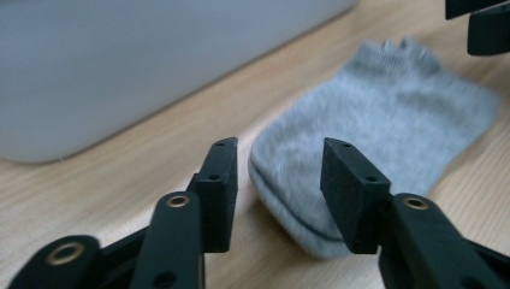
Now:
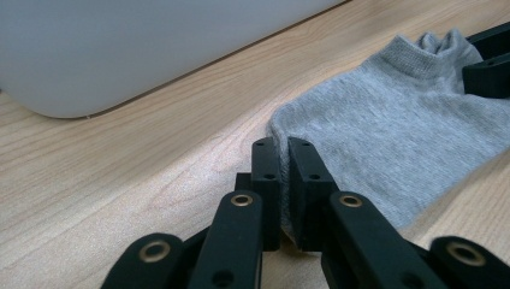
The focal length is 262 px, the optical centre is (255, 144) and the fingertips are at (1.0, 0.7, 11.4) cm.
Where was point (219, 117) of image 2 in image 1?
[197, 152]
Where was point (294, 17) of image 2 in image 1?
[273, 42]
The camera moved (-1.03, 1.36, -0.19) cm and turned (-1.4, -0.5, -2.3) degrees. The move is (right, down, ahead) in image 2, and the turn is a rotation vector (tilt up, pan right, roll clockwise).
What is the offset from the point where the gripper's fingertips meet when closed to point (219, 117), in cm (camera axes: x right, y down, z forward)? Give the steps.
Same point in image 1: (197, 152)
Lens distortion: small
Corrected for the turn = (197, 152) rotated by (1.4, 0.5, 2.3) degrees = (199, 143)
Parallax in y = 143 - 117 = 26 px
Pixels from centre = 143 - 144 = -1 px
Depth = (focal length * move down - pixels from centre * move ahead) / parallax = (262 * 1.36 - (-1) * (-0.19)) / 26 = (356.32 - 0.19) / 26 = 356.13 / 26 = 13.7 cm
Right of the camera = (x - centre x) * depth / focal length = (219 - 255) * 13.7 / 262 = -1.9 cm
Down from the camera = (y - centre y) * depth / focal length = (117 - 144) * 13.7 / 262 = -1.4 cm
Offset = (right, down, depth) - fingertips = (-1.9, -1.4, 13.7) - (1.0, 0.7, 11.4) = (-2.9, -2.1, 2.3) cm
Between the fingers? no
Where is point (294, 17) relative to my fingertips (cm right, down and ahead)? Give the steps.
Same point in image 1: (273, 42)
Lens distortion: small
Corrected for the turn = (273, 42) rotated by (1.4, 0.5, 2.3) degrees = (280, 35)
Parallax in y = 35 - 17 = 18 px
Pixels from centre = 35 - 144 = -109 px
Depth = (focal length * move down - pixels from centre * move ahead) / parallax = (262 * 1.36 - (-109) * (-0.19)) / 18 = (356.32 - 20.71) / 18 = 335.61 / 18 = 18.6 cm
Right of the camera = (x - centre x) * depth / focal length = (294 - 255) * 18.6 / 262 = 2.8 cm
Down from the camera = (y - centre y) * depth / focal length = (17 - 144) * 18.6 / 262 = -9.0 cm
Offset = (right, down, depth) - fingertips = (2.8, -9.0, 18.6) - (1.0, 0.7, 11.4) = (1.8, -9.7, 7.2) cm
Between the fingers? no
